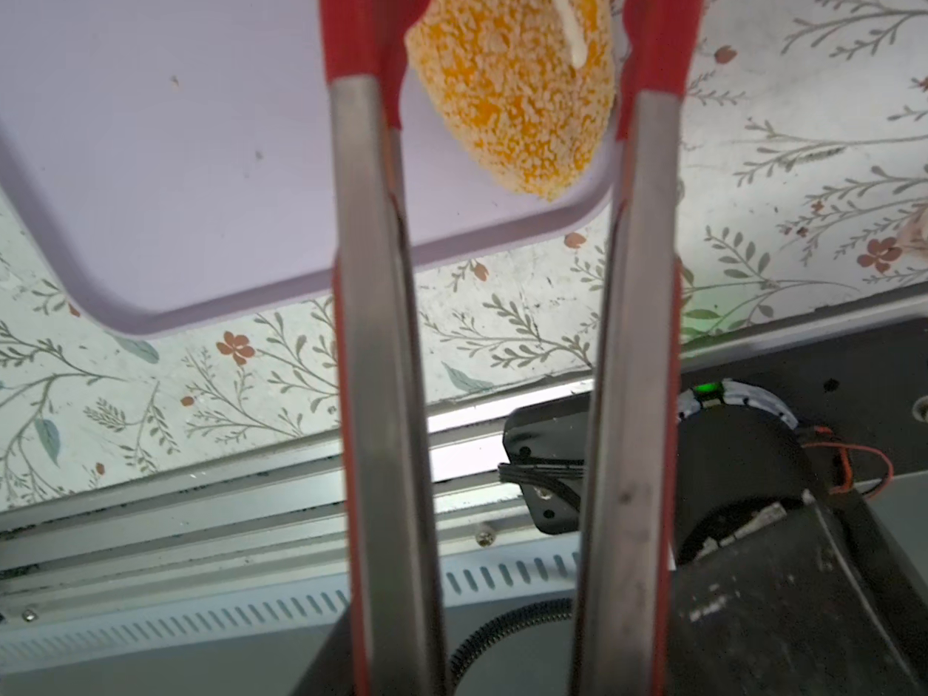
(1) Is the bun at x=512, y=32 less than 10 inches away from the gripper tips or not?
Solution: yes
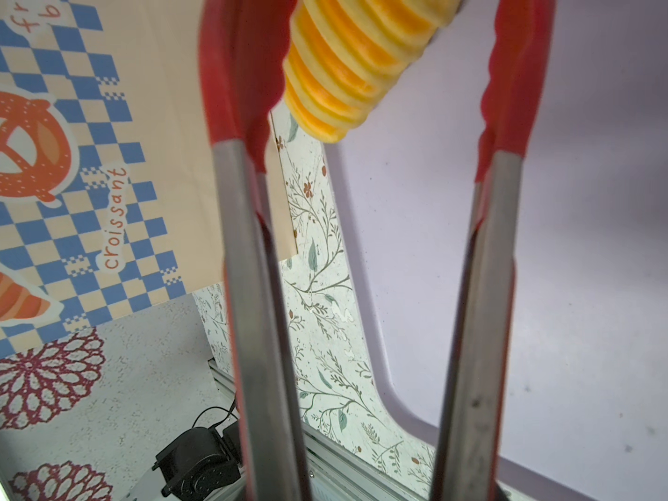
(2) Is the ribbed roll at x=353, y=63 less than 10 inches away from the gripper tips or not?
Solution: yes
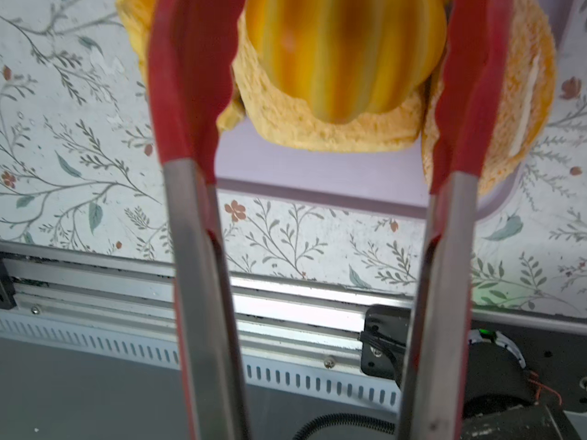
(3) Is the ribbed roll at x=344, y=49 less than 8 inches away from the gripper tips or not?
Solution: yes
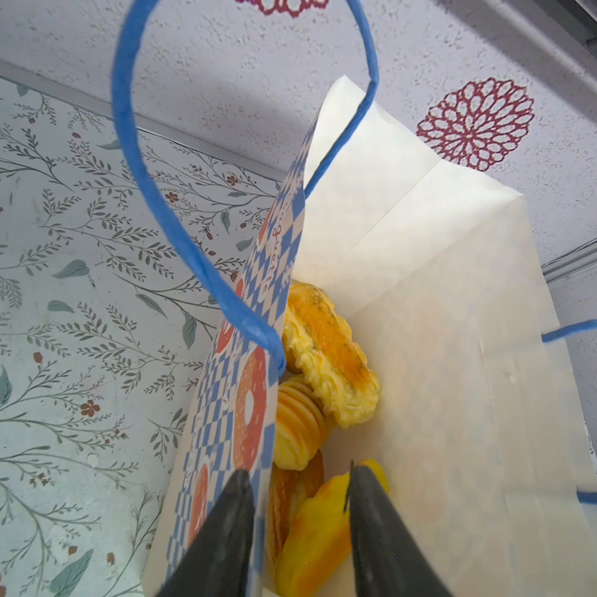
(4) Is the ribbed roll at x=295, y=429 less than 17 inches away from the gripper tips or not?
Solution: yes
